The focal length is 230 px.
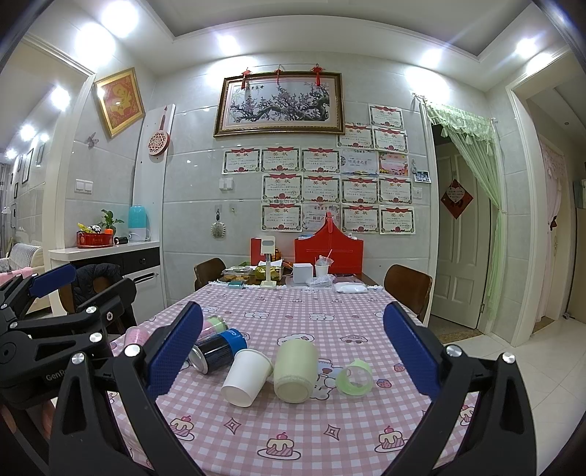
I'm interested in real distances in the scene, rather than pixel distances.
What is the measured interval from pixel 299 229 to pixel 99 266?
1.258m

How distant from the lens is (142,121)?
1.523 m

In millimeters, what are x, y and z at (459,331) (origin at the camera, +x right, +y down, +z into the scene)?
(1704, 932, 1695)

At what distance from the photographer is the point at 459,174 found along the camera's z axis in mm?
1838

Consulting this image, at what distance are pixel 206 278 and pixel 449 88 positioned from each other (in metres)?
2.547

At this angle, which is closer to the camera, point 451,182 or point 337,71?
point 337,71

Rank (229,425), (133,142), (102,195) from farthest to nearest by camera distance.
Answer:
(133,142) → (102,195) → (229,425)

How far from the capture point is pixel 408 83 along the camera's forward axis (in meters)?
1.405

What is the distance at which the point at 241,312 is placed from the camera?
27.44 inches

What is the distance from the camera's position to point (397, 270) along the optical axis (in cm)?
113.5

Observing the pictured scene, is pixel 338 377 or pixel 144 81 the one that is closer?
pixel 338 377

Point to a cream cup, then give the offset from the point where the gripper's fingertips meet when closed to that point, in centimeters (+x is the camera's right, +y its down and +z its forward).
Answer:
(296, 370), offset (0.5, 16.3, 17.5)

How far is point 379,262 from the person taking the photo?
1.499 m

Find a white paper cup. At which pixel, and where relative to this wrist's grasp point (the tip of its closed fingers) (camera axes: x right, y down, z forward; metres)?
[246, 377], offset (-0.071, 0.176, 0.169)

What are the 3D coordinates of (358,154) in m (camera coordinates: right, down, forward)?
(0.464, -0.599, 1.468)

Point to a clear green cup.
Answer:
(354, 377)

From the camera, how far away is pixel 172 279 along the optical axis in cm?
160.0

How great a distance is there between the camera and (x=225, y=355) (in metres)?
0.380

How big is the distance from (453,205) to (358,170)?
1.353 meters

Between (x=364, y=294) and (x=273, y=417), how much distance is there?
2.355ft
